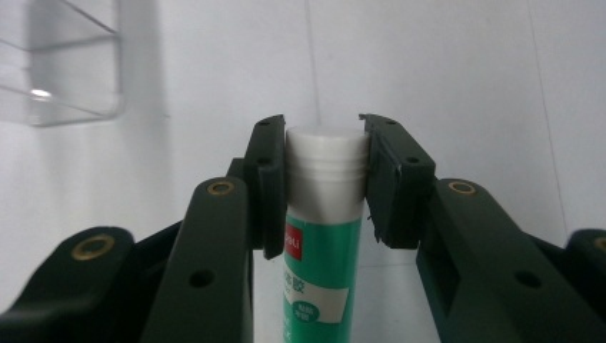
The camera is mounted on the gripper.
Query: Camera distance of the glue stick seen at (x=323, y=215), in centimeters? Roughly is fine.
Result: It's roughly 10 centimeters from the lens.
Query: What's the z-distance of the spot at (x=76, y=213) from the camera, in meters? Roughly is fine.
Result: It's roughly 0.16 meters from the lens.
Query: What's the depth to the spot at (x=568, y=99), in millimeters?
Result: 124 millimeters.
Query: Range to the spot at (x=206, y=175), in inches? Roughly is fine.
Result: That's 6 inches.
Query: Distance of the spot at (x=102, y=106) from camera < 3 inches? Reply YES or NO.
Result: NO.
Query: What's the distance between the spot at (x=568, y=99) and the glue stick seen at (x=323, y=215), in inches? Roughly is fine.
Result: Approximately 4 inches.
